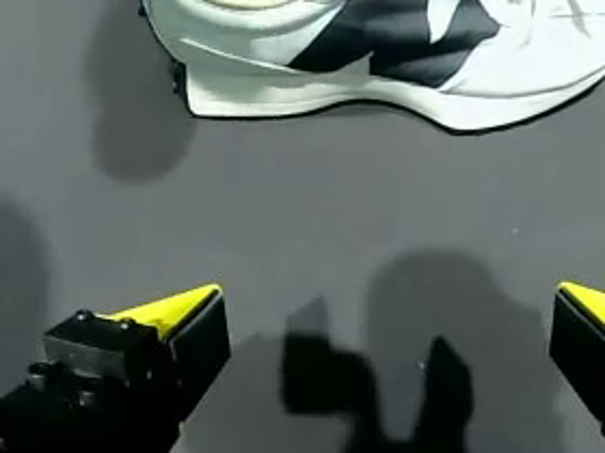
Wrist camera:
more distant: point (357, 400) or the shoe at (381, 9): point (357, 400)
est. distance point (52, 287) to the shoe at (381, 9): 24.3 cm
camera depth of point (137, 214): 25.6 cm
real distance point (137, 214) to point (402, 311): 15.6 cm
point (487, 74) depth (from camera): 22.1 cm
dist point (357, 400) to point (487, 74): 18.4 cm
